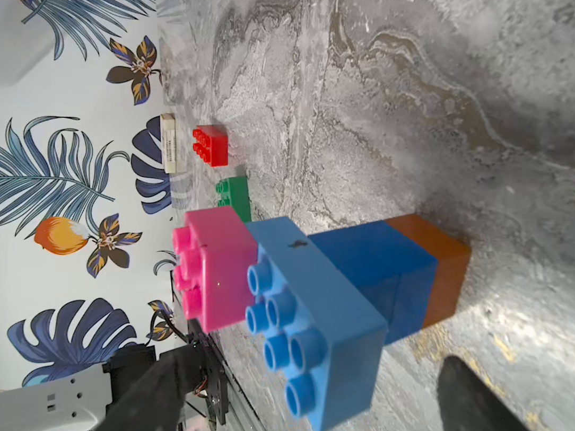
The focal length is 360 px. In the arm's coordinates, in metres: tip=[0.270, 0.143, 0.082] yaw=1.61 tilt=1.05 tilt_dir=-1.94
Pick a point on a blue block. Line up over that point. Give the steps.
Blue block: at (321, 325)
Spot straight below the gripper: (317, 378)
Gap right in the image ~ 0.001 m
Gap up in the image ~ 0.013 m
Image right, in the arm's axes = (cos(yaw), sin(yaw)) = (cos(1.61), sin(1.61)) = (-0.039, 0.999)
Image up, in the arm's axes = (-sin(yaw), cos(yaw)) = (-0.999, -0.039)
Move = gap right * image right + gap up * image up = 0.001 * (-0.039, 0.999) + 0.013 * (-0.999, -0.039) = (-0.013, 0.000) m
Goal = tip + move = (0.270, 0.143) + (-0.013, 0.000) = (0.257, 0.143) m
Distance to move = sqrt((-0.013)**2 + 0.000**2) = 0.013 m
Already lined up (within 0.02 m)? 0.013 < 0.02, so yes
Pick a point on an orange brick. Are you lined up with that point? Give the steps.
Orange brick: at (452, 254)
Spot straight below the gripper: (317, 378)
Gap right in the image ~ -0.009 m (measured in the arm's xy plane; from this camera angle, the point appears right of the landing spot)
Gap up in the image ~ 0.017 m
Image right, in the arm's axes = (cos(yaw), sin(yaw)) = (cos(1.61), sin(1.61)) = (-0.039, 0.999)
Image up, in the arm's axes = (-sin(yaw), cos(yaw)) = (-0.999, -0.039)
Move = gap right * image right + gap up * image up = -0.009 * (-0.039, 0.999) + 0.017 * (-0.999, -0.039) = (-0.017, -0.010) m
Goal = tip + move = (0.270, 0.143) + (-0.017, -0.010) = (0.253, 0.133) m
Distance to move = sqrt((-0.017)**2 + (-0.010)**2) = 0.01972 m
Lined up (within 0.02 m)? 0.01972 < 0.02, so yes
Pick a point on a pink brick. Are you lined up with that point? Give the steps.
Pink brick: at (215, 243)
Spot straight below the gripper: (317, 378)
Gap right in the image ~ -0.046 m
Gap up in the image ~ 0.025 m
Image right, in the arm's axes = (cos(yaw), sin(yaw)) = (cos(1.61), sin(1.61)) = (-0.039, 0.999)
Image up, in the arm's axes = (-sin(yaw), cos(yaw)) = (-0.999, -0.039)
Move = gap right * image right + gap up * image up = -0.046 * (-0.039, 0.999) + 0.025 * (-0.999, -0.039) = (-0.023, -0.047) m
Goal = tip + move = (0.270, 0.143) + (-0.023, -0.047) = (0.247, 0.096) m
Distance to move = sqrt((-0.023)**2 + (-0.047)**2) = 0.052 m
Lined up (within 0.02 m)? 0.052 >= 0.02, so no
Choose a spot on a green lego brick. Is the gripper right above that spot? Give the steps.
Green lego brick: at (233, 188)
Spot straight below the gripper: (317, 378)
Gap right in the image ~ -0.249 m
Gap up in the image ~ 0.013 m
Image right, in the arm's axes = (cos(yaw), sin(yaw)) = (cos(1.61), sin(1.61)) = (-0.039, 0.999)
Image up, in the arm's axes = (-sin(yaw), cos(yaw)) = (-0.999, -0.039)
Move = gap right * image right + gap up * image up = -0.249 * (-0.039, 0.999) + 0.013 * (-0.999, -0.039) = (-0.003, -0.249) m
Goal = tip + move = (0.270, 0.143) + (-0.003, -0.249) = (0.267, -0.106) m
Distance to move = sqrt((-0.003)**2 + (-0.249)**2) = 0.249 m
Lined up (within 0.02 m)? 0.249 >= 0.02, so no
